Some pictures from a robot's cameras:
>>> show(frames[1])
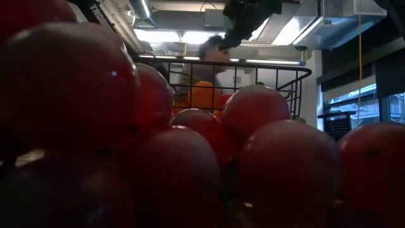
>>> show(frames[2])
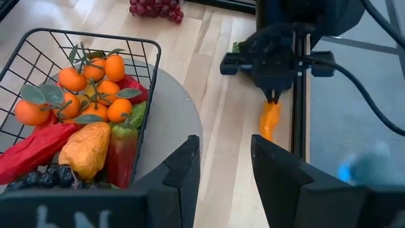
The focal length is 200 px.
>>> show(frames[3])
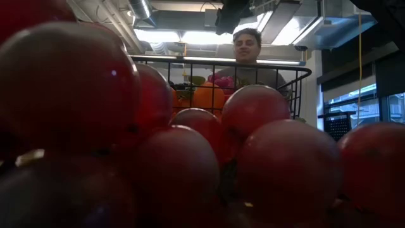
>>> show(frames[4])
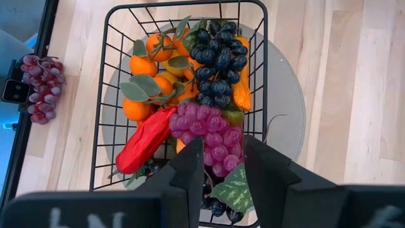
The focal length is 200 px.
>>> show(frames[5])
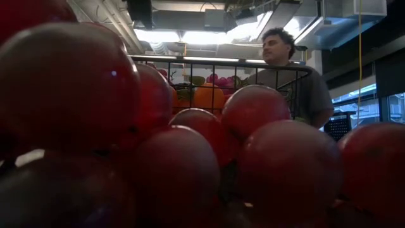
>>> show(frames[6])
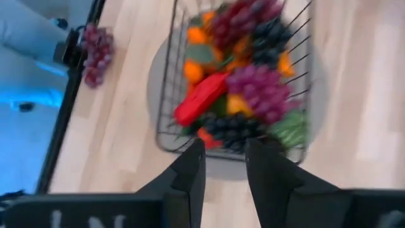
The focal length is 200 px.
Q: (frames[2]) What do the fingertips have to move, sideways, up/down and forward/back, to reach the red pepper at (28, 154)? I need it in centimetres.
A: Head 25.7 cm left, 9.9 cm down and 15.1 cm forward.
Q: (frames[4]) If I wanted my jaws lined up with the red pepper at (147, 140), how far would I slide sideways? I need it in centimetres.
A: For the red pepper at (147, 140): 9.1 cm left.
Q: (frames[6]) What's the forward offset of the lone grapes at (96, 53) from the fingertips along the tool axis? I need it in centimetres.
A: Roughly 36.4 cm.
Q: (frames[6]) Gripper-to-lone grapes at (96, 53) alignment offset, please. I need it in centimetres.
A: Move 24.2 cm left and 2.3 cm up.
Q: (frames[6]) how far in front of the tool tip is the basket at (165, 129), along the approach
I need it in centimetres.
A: 30.5 cm in the pointing direction.
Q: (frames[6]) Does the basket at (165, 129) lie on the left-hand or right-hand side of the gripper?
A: From what I can see, left.
